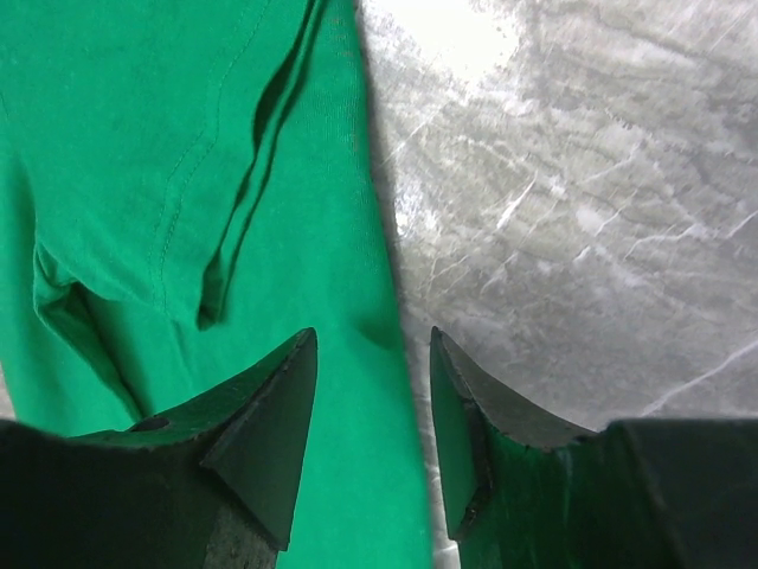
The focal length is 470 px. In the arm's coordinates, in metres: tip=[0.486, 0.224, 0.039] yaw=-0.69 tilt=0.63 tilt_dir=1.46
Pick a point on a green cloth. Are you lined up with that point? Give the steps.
Green cloth: pixel (191, 219)
Spot straight below the gripper: (389, 321)
Error right in the image ≈ -0.080 m
Error up in the image ≈ 0.030 m
Image right, in the arm's axes = (cos(yaw), sin(yaw)) = (cos(-0.69), sin(-0.69)) = (0.771, -0.637)
Image up, in the arm's axes = (-sin(yaw), cos(yaw)) = (0.637, 0.771)
Move = error right × image right + error up × image up = -0.080 × (0.771, -0.637) + 0.030 × (0.637, 0.771) = (-0.043, 0.074) m
Goal = tip + move = (0.486, 0.224) + (-0.043, 0.074) = (0.443, 0.298) m
Distance to move = √((-0.043)² + 0.074²) = 0.086 m
Lined up (within 0.02 m)? 0.086 ≥ 0.02, so no
